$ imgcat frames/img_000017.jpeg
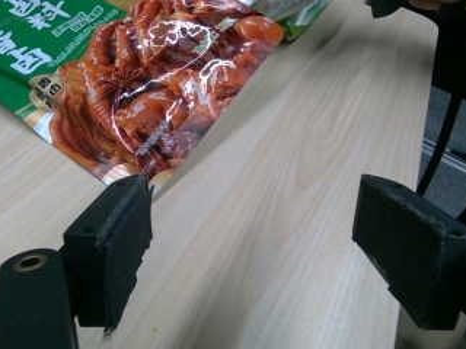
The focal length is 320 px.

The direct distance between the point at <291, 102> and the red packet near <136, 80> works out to 115 mm.
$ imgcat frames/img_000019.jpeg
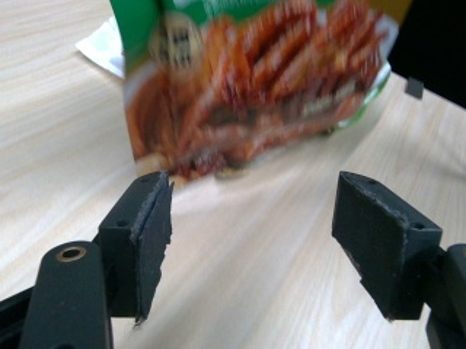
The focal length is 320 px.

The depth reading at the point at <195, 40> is 136 mm.
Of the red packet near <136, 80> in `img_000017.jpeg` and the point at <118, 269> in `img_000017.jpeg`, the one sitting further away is the red packet near <136, 80> in `img_000017.jpeg`.
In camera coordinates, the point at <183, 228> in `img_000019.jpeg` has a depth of 191 mm.
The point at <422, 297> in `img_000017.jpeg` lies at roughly 72 mm from the camera.
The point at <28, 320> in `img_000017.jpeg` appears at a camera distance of 48 mm.
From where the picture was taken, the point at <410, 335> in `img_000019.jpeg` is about 182 mm away.
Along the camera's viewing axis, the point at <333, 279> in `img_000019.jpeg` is 194 mm out.
